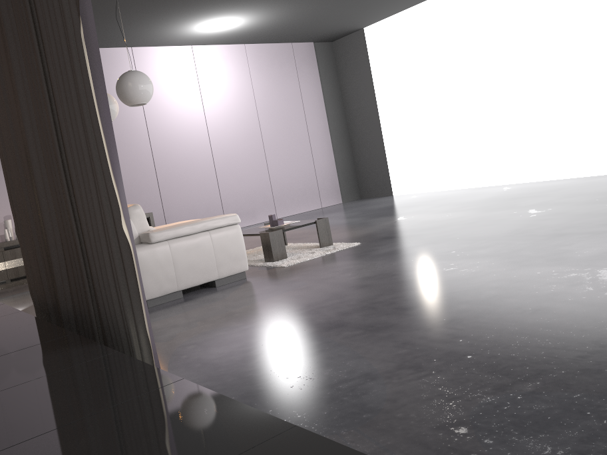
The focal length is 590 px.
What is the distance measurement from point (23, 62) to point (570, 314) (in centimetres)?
280

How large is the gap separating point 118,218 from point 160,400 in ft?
2.98

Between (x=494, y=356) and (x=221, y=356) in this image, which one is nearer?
(x=494, y=356)

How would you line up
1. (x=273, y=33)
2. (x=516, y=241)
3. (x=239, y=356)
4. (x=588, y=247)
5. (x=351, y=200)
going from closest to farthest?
1. (x=239, y=356)
2. (x=588, y=247)
3. (x=516, y=241)
4. (x=273, y=33)
5. (x=351, y=200)

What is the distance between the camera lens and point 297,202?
10302 millimetres

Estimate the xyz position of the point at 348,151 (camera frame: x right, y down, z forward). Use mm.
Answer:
(847, -1427, 11079)

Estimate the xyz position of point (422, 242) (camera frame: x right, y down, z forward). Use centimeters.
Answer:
(100, 12, 495)

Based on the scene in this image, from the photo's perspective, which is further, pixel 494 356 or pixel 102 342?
pixel 102 342

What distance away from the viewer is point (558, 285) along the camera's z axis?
2951 millimetres

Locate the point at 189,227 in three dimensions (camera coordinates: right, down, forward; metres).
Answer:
(-0.86, 0.00, 4.45)

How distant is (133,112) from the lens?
8561mm

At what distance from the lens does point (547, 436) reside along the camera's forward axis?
157 centimetres

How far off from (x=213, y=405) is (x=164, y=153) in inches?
309

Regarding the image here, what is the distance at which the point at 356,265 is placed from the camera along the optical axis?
4446 mm

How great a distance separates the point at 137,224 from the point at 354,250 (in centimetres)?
187

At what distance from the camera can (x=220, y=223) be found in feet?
15.1

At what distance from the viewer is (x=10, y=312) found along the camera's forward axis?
3263 millimetres

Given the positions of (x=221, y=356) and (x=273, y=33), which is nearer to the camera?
(x=221, y=356)

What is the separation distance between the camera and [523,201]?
21.1 feet

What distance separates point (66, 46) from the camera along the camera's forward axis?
2300 millimetres

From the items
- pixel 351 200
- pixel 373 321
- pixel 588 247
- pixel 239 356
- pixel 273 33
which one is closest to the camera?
pixel 239 356

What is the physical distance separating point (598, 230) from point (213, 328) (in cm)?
271

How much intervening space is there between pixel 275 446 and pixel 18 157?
109 inches
